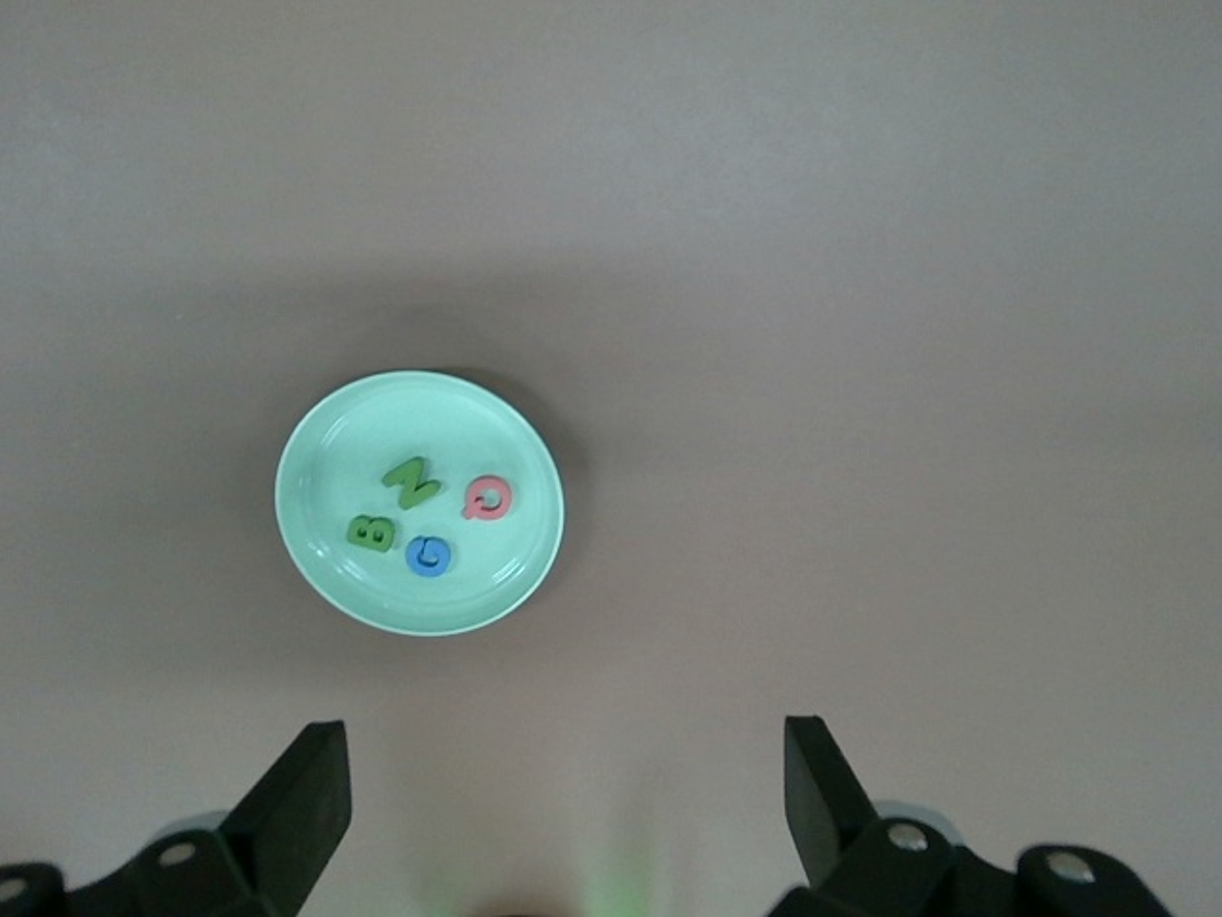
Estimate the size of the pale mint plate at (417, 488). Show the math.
Actual span ≈ 19.7 cm
Edges: (275, 503), (562, 503)
Apparent span = 562 - 275 = 287 px
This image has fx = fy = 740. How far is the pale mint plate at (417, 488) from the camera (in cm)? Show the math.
Depth = focal length · actual span / apparent span = 740 · 19.7 / 287 = 50.8 cm
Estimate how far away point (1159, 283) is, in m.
0.502
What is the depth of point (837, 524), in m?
0.553
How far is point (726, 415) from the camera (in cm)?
52.4
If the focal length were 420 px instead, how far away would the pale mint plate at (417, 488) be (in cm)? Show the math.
Depth = focal length · actual span / apparent span = 420 · 19.7 / 287 = 28.8 cm
